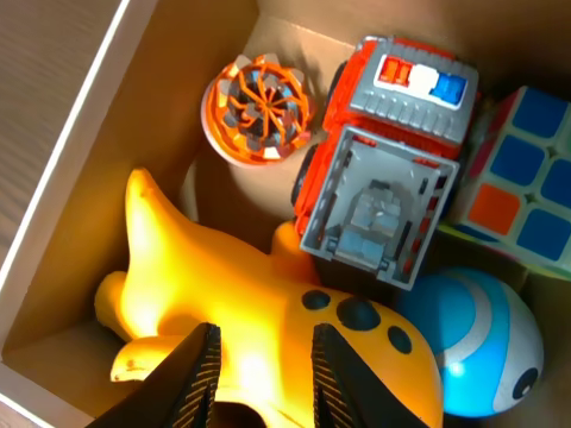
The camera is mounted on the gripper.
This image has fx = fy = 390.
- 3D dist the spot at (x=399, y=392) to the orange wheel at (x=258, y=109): 12.6 centimetres.
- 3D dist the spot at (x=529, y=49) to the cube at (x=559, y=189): 5.1 centimetres.
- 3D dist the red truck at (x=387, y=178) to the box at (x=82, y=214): 10.7 centimetres.
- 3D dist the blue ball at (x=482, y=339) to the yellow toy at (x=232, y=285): 9.3 centimetres.
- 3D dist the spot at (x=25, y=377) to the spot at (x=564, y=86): 21.6 centimetres.
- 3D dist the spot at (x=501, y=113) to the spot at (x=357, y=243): 8.0 centimetres.
